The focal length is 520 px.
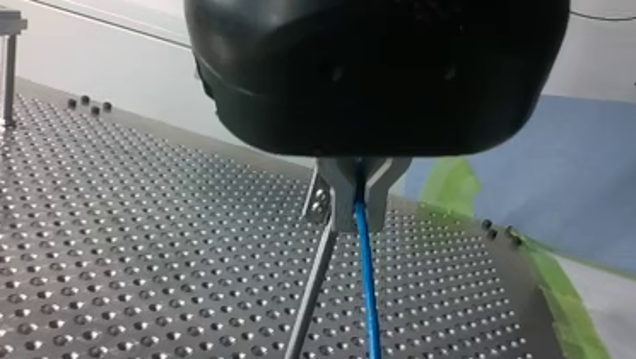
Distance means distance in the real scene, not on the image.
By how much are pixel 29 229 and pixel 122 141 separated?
0.22m

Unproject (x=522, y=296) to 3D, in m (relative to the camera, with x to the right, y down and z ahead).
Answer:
(0.192, 0.110, 0.485)

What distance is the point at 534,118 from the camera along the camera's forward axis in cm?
101.2

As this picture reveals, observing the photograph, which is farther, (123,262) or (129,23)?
(129,23)

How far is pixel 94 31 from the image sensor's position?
110.5 centimetres

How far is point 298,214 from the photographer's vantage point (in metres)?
0.52

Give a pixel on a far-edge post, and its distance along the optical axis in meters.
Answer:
(308, 306), 0.270 meters

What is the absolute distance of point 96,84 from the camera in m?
1.14

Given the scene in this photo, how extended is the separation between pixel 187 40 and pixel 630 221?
881mm

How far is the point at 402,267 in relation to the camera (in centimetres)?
47.3

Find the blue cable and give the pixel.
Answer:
(366, 296)

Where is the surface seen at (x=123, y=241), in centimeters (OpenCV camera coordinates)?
(-14.4, 4.6, 38.5)

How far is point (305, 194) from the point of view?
575 millimetres

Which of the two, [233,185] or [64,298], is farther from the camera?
[233,185]

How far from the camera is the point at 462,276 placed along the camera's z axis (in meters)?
0.49

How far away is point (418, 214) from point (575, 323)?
0.682 ft

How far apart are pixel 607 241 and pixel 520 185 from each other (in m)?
0.16

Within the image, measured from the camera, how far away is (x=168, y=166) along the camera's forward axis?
1.774 ft

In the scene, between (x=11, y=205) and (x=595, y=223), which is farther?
(x=595, y=223)
